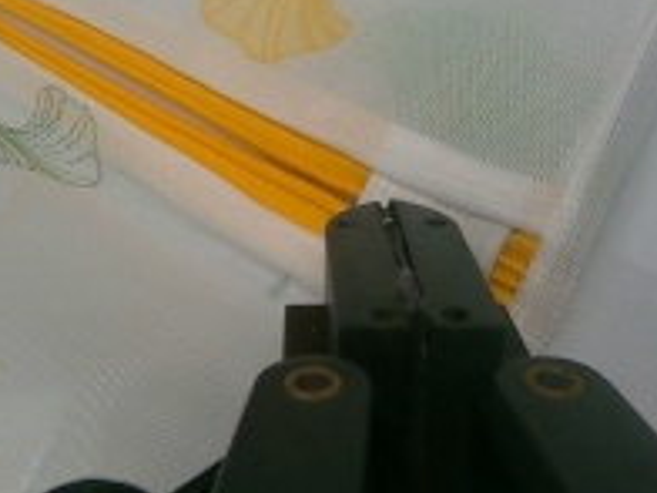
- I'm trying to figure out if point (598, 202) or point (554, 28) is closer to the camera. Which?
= point (598, 202)
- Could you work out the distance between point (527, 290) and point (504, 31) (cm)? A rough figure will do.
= 4
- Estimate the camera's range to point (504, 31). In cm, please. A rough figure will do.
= 11
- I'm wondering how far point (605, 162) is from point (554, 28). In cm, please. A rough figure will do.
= 3
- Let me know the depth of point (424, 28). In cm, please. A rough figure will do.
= 11
